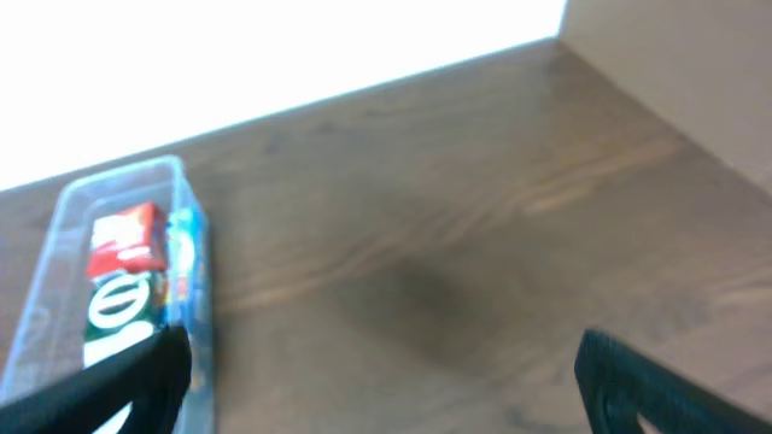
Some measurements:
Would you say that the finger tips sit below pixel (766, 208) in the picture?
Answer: yes
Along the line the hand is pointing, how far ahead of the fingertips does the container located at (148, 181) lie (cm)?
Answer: 34.8 cm
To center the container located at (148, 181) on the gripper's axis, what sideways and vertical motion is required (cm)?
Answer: 27.0 cm left, 7.9 cm down
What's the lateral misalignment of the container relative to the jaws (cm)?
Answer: 27.0 cm left
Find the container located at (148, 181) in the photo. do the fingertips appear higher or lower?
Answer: lower
